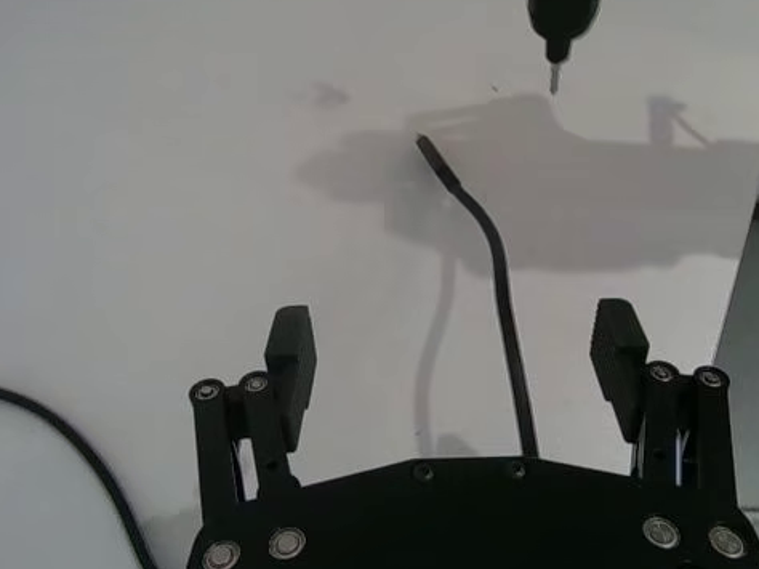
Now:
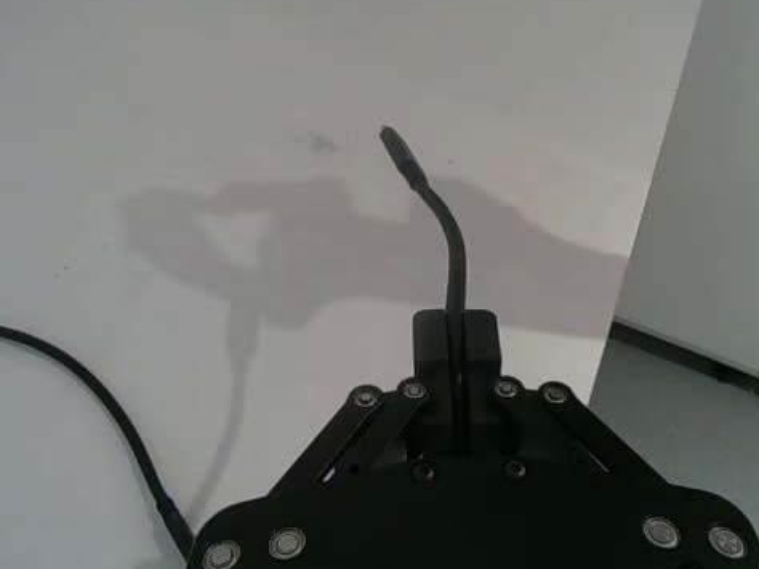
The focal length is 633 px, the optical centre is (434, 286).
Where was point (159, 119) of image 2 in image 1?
[146, 90]
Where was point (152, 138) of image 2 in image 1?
[139, 116]
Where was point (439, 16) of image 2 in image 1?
out of view
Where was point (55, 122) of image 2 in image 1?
[35, 119]
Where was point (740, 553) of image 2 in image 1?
on the gripper
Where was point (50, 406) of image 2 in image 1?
[31, 467]
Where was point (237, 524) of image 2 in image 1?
on the gripper
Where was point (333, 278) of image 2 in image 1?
[351, 256]
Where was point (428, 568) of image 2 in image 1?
on the gripper
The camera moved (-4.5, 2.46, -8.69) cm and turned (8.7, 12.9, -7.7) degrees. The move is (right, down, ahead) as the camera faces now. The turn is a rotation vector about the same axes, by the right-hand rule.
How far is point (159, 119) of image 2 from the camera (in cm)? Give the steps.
Match in image 1: (146, 90)
Lens distortion: small
With the camera's turn undone = (146, 90) rotated by (-8.7, -12.9, 7.7) degrees = (-4, 123)
Parallax in x = -4 − 159 = -163 px
Pixels from centre = -4 − 434 = -438 px
Depth = (focal length × move right − pixels from centre × move ahead) ÷ parallax = (633 × (-4.5) − (-438) × (-8.69)) ÷ (-163) = (-2848.5 − 3806.22) ÷ (-163) = -6654.72 ÷ (-163) = 40.8 cm
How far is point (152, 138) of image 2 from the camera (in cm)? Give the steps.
Match in image 1: (139, 116)
Lens distortion: small
With the camera's turn undone = (139, 116) rotated by (-8.7, -12.9, 7.7) degrees = (-19, 148)
Parallax in x = -19 − 152 = -171 px
Pixels from centre = -19 − 434 = -453 px
Depth = (focal length × move right − pixels from centre × move ahead) ÷ parallax = (633 × (-4.5) − (-453) × (-8.69)) ÷ (-171) = (-2848.5 − 3936.57) ÷ (-171) = -6785.07 ÷ (-171) = 39.7 cm
